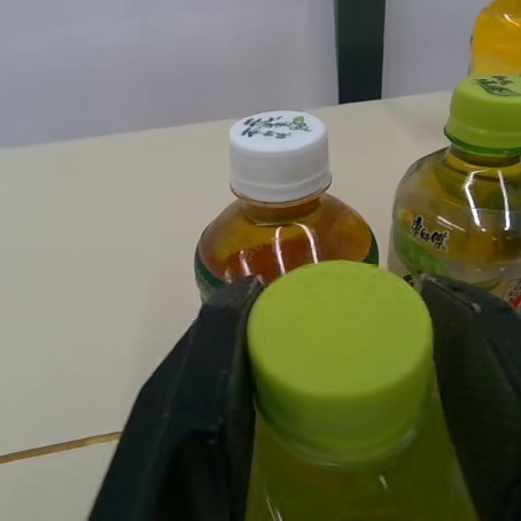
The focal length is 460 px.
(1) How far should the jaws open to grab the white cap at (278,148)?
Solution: 2.7 cm
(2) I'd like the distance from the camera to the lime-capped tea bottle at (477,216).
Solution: 15.5 cm
